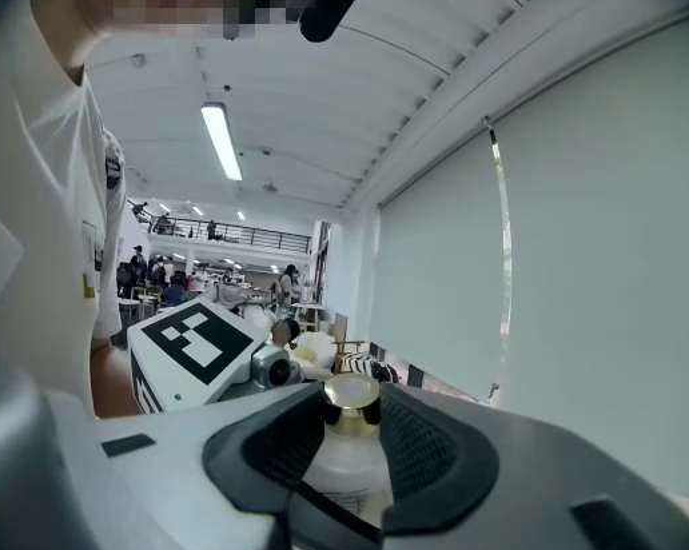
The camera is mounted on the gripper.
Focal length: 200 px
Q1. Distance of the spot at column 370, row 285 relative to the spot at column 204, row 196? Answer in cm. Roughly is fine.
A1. 342 cm

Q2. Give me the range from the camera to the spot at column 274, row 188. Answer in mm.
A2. 2585 mm

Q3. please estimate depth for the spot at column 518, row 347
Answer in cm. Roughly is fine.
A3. 83 cm

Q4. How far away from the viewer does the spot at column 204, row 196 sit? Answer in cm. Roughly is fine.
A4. 327 cm

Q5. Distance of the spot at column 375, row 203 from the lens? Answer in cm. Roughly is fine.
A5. 287 cm

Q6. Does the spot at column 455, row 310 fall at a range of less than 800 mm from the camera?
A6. no

